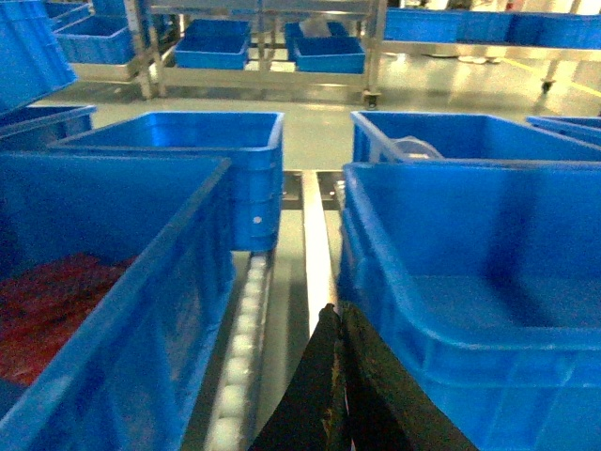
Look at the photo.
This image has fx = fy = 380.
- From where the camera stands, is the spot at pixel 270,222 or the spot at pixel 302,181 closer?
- The spot at pixel 270,222.
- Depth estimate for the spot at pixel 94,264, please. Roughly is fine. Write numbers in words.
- Forty-nine centimetres.
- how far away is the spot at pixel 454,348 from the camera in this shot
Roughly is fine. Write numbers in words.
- Eighteen centimetres.
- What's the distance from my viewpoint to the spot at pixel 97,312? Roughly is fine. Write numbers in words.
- Nineteen centimetres.
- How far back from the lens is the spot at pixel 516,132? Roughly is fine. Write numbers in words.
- Eighty centimetres.
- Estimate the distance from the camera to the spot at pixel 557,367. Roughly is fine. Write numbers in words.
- Eighteen centimetres.
